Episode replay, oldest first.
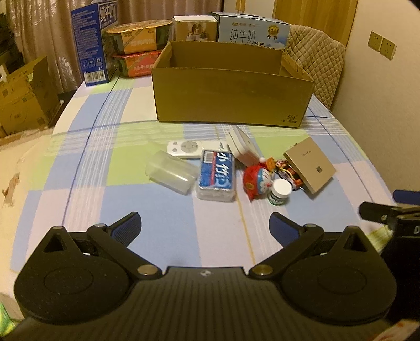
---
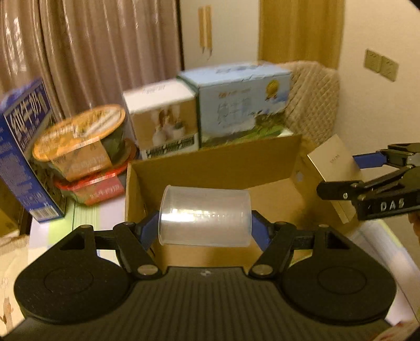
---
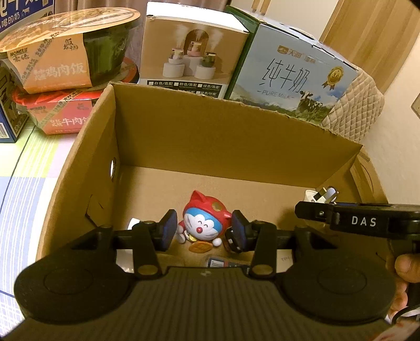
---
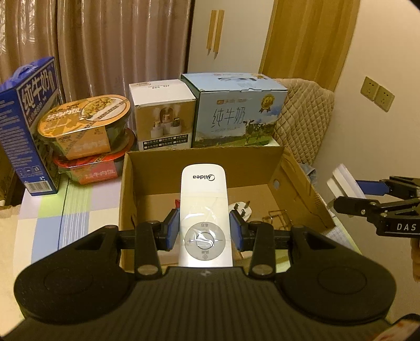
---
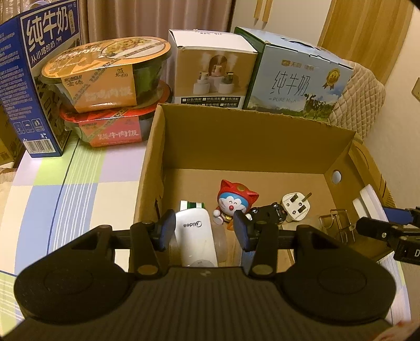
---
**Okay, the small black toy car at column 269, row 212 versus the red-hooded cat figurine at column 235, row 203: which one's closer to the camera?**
The red-hooded cat figurine

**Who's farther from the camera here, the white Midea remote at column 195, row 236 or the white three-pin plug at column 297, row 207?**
The white three-pin plug

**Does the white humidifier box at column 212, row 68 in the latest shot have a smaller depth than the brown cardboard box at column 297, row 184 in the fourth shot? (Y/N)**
Y

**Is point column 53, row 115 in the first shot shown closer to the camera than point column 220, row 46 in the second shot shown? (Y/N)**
N

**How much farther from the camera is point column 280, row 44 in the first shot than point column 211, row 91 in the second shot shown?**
22 cm

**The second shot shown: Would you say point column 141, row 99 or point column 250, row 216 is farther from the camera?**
Point column 141, row 99

